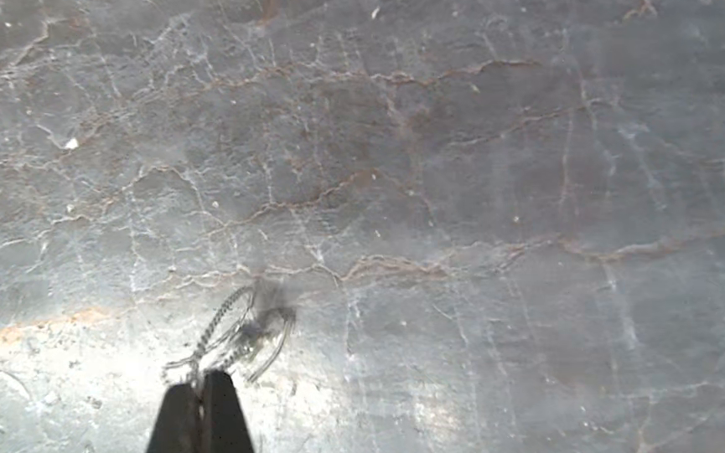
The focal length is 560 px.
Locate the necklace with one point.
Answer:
[232,338]

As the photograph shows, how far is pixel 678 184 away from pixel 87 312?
0.18 m

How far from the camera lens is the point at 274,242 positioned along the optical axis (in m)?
0.19

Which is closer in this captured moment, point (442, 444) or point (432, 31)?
point (432, 31)

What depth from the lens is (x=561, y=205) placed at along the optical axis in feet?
0.63

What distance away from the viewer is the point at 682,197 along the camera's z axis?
0.19 metres

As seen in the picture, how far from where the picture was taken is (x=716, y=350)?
7.98 inches

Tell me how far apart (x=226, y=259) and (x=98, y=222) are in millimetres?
46

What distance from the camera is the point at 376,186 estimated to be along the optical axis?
0.19m

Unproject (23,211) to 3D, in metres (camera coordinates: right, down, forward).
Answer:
(-0.118, -0.003, 0.178)

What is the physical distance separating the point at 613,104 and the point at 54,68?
176mm

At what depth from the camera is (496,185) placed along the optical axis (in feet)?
0.62

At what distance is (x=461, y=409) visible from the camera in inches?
7.90

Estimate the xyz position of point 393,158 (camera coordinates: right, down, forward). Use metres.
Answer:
(0.008, -0.021, 0.186)

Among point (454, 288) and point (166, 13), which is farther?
point (454, 288)

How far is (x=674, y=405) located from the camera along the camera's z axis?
205 millimetres

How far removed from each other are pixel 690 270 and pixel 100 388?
18.3 centimetres
